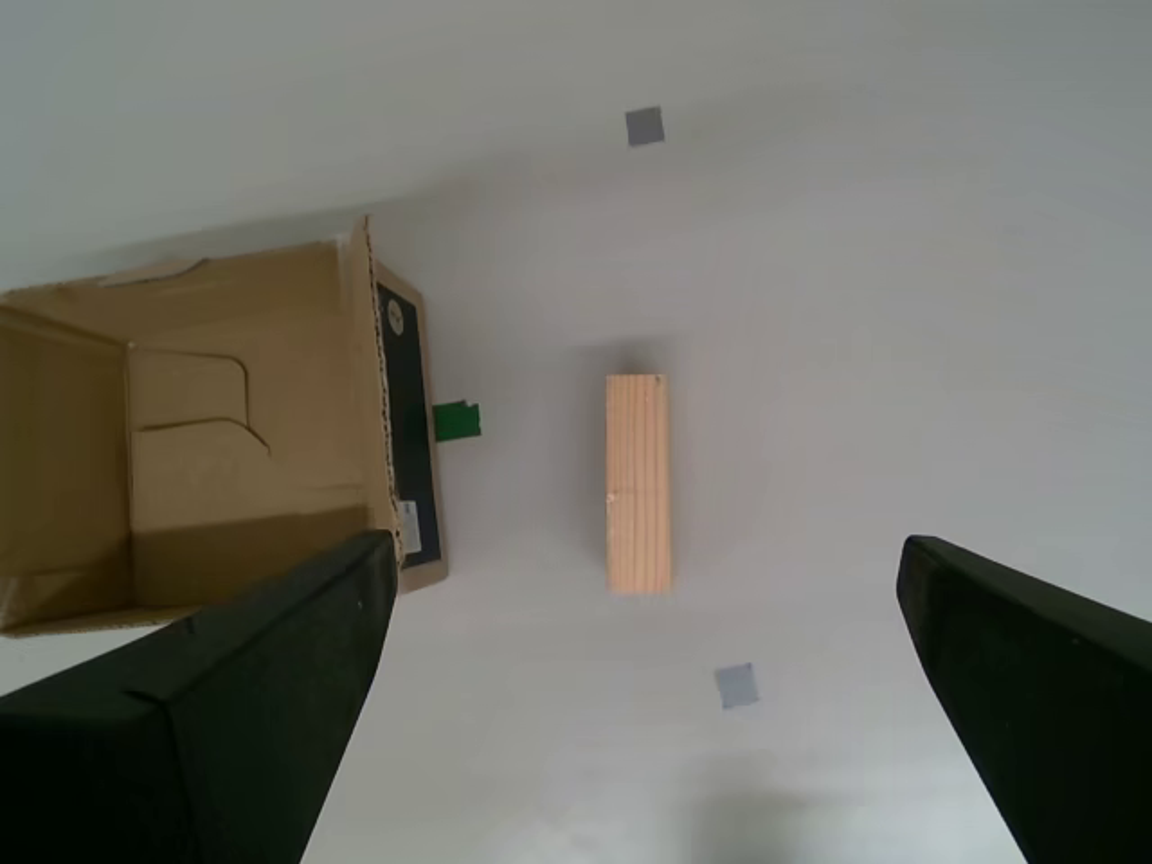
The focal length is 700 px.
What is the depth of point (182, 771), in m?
0.060
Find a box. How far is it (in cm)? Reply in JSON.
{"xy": [198, 409], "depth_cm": 50.5}
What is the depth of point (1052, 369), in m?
0.428
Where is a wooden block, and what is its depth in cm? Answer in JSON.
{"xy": [638, 396], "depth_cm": 40.7}
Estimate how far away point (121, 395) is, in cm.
50.8
